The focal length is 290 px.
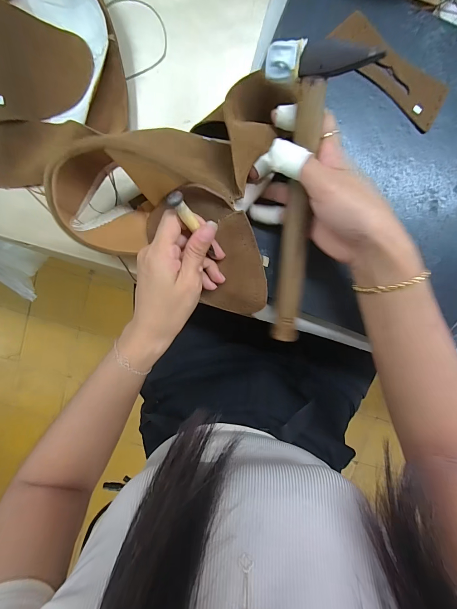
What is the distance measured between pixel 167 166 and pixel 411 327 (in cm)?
24.4

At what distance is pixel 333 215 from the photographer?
226 mm

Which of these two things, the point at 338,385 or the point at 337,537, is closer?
the point at 337,537

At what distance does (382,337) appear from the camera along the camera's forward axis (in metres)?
0.260

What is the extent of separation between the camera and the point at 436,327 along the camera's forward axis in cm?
24.0

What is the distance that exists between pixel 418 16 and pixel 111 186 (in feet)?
1.126

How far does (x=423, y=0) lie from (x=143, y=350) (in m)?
0.430

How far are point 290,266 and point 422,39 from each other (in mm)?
248

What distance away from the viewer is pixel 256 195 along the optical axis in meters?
0.285

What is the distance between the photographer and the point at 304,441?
375 mm

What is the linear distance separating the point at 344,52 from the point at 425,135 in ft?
0.484

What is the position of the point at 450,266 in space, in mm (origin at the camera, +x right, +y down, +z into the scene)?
(233, -40, 307)

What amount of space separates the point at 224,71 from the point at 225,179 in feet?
0.431

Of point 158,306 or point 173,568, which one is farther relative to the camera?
point 158,306

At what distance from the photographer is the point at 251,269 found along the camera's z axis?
307mm

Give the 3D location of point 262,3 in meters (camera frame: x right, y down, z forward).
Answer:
(0.035, -0.304, 0.295)

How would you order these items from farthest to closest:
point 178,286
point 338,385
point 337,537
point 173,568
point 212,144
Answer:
point 338,385, point 212,144, point 178,286, point 337,537, point 173,568

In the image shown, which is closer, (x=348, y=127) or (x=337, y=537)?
(x=337, y=537)

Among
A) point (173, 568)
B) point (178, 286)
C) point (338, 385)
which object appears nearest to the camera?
point (173, 568)

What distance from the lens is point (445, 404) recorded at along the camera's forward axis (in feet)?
0.789

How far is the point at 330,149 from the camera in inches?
9.17

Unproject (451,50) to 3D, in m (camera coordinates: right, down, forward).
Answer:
(0.211, -0.241, 0.277)

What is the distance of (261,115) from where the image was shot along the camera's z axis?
10.48 inches
